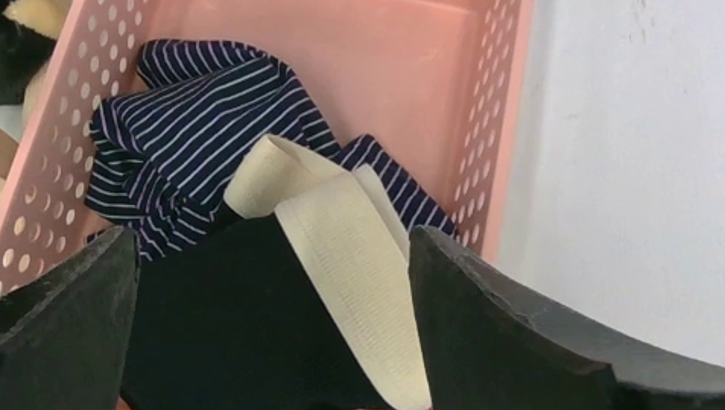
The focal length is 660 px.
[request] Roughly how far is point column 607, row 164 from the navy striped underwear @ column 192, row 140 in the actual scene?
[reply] 22.9 centimetres
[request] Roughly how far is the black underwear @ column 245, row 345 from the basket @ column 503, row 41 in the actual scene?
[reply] 18.8 centimetres
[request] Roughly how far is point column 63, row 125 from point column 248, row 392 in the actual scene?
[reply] 15.1 centimetres
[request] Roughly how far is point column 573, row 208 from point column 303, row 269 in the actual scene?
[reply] 18.3 centimetres
